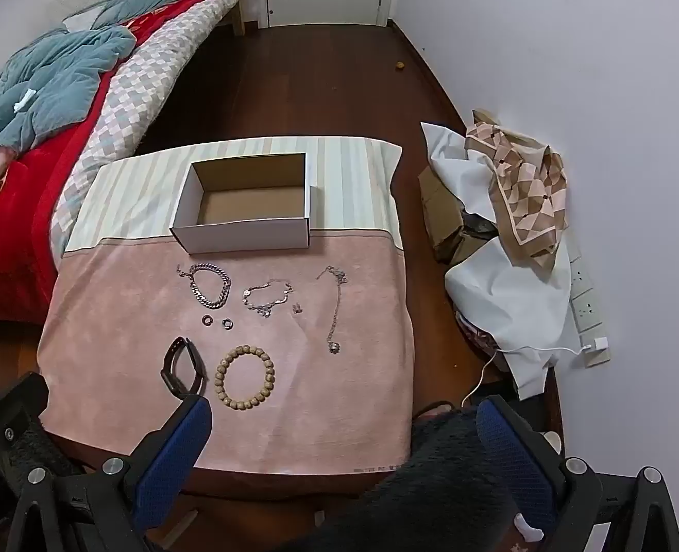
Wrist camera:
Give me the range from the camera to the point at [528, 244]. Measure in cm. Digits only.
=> 67.7
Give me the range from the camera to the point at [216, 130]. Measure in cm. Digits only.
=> 119.7
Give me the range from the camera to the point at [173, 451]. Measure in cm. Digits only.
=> 7.2
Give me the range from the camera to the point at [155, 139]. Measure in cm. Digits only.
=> 117.0
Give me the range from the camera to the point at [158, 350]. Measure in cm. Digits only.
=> 36.6
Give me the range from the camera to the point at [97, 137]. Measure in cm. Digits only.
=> 52.7
